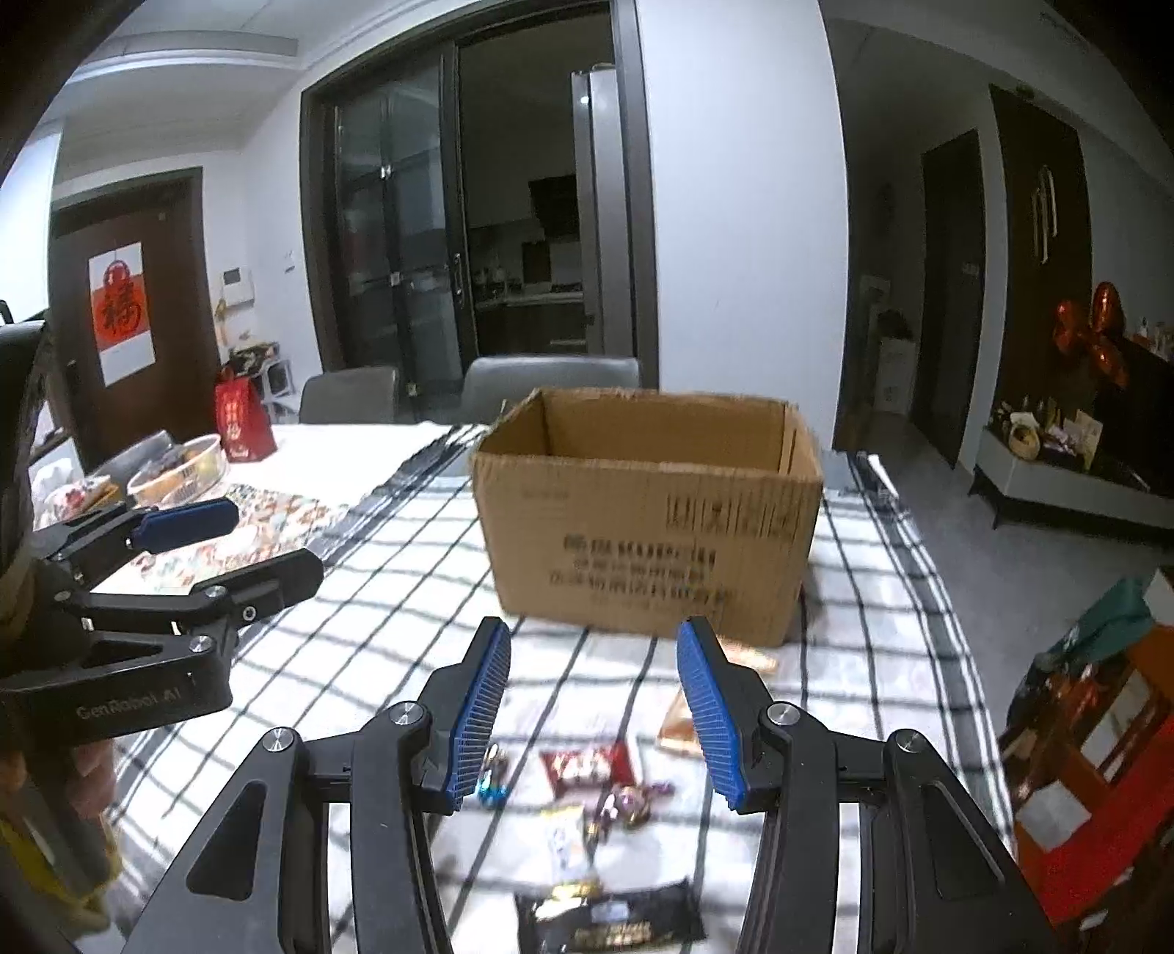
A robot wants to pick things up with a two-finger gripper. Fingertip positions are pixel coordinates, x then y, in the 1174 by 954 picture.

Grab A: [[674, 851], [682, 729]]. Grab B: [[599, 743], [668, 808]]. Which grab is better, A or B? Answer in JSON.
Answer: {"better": "B", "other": "blocked"}

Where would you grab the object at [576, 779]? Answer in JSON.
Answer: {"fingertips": [[610, 837], [611, 741]]}

